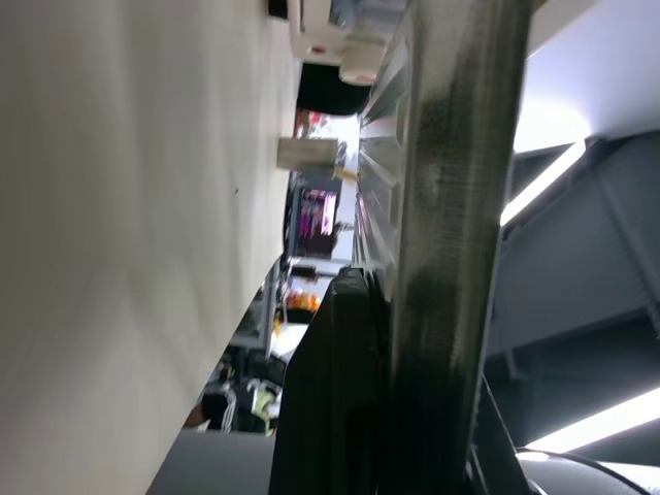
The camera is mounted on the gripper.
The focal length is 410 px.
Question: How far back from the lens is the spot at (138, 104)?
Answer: About 9.1 centimeters.

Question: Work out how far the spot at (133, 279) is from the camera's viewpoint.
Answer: It's 10.0 centimeters away.

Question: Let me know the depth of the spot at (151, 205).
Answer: I'd estimate 10.4 centimeters.

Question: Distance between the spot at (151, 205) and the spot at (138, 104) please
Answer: Looks like 2.5 centimeters.

